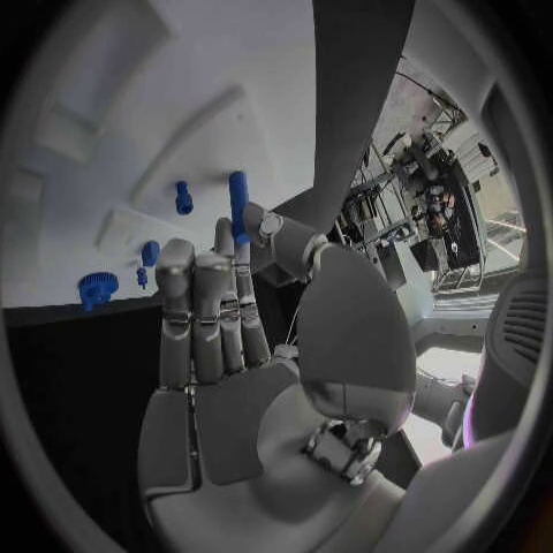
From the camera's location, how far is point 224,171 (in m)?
0.122

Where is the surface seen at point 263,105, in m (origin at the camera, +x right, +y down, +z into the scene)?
(-0.006, -0.097, 0.084)

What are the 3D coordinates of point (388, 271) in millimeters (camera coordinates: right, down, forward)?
(973, -31, 1076)

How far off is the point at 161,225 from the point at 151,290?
217 millimetres

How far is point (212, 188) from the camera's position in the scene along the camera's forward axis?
5.29 inches

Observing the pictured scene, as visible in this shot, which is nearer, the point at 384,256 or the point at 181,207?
the point at 181,207

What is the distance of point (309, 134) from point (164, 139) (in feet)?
0.413

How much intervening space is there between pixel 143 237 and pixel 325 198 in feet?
1.007

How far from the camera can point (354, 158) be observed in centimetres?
19.0

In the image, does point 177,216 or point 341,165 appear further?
point 341,165

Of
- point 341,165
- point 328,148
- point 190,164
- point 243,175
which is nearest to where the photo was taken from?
point 190,164

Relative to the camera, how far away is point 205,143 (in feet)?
0.290

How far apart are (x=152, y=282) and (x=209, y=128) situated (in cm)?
27.4

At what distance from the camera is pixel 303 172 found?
181 millimetres

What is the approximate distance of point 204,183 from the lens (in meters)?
0.123

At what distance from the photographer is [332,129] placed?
0.131 meters

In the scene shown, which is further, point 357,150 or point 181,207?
point 357,150

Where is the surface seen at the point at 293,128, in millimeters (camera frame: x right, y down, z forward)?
(19, -105, 113)

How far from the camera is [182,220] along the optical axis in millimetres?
153

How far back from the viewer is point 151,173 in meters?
0.085

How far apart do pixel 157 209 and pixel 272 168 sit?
4.77 inches

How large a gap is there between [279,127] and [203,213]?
0.111 meters

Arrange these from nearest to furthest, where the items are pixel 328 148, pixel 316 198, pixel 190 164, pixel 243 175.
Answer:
1. pixel 190 164
2. pixel 243 175
3. pixel 328 148
4. pixel 316 198
